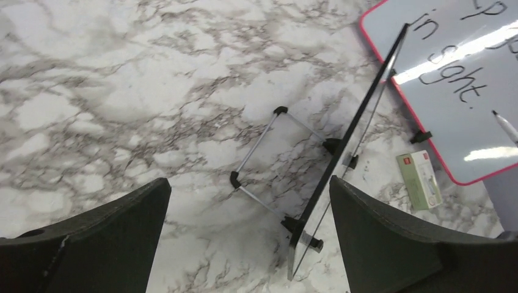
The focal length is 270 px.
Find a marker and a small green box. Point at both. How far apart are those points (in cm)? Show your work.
Marker: at (504, 123), depth ~ 50.3 cm
Small green box: at (414, 162), depth ~ 50.8 cm
Difference across the image ~ 18.6 cm
Depth difference = 50.8 - 50.3 = 0.5 cm
Total distance = sqrt(difference across the image**2 + depth difference**2) = sqrt(18.6**2 + 0.5**2) = 18.6 cm
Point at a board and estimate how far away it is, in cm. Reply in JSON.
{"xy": [455, 79], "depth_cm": 52.1}
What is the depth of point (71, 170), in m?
0.293
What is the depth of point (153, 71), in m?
0.362
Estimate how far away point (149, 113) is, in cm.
34.6
